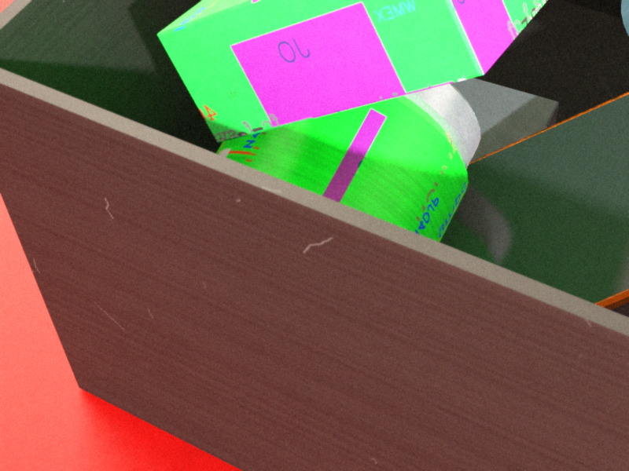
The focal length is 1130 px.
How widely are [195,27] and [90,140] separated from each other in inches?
1.73

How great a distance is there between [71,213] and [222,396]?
83mm

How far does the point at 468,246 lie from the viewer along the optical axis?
0.423 metres

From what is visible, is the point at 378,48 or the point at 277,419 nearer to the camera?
the point at 378,48

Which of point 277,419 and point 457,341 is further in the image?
point 277,419

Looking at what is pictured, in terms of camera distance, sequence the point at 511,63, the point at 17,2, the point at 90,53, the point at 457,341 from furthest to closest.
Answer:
the point at 511,63 → the point at 90,53 → the point at 17,2 → the point at 457,341

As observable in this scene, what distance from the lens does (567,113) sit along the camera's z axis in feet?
1.694

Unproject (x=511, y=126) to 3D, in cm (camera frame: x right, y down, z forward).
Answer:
(8.1, -4.5, 46.3)

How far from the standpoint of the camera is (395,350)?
29.6cm

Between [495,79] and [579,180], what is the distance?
12.3 centimetres

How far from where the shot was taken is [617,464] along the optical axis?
0.280 m

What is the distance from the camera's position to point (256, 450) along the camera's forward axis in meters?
0.394

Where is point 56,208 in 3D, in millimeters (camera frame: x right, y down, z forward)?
(-77, -8, 339)

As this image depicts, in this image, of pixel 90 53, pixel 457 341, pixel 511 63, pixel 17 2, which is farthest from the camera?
pixel 511 63

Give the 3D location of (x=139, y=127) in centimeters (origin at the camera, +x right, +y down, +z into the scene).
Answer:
(-4.5, -2.8, 28.9)

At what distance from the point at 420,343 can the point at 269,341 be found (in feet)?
0.190

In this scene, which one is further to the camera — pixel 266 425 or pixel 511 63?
pixel 511 63

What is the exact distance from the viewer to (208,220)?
297mm

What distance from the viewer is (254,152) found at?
368 millimetres

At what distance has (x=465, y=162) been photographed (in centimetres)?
40.0

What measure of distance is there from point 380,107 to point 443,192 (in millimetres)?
37

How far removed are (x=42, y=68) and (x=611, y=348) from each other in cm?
18.8

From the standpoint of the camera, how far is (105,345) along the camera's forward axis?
396 millimetres
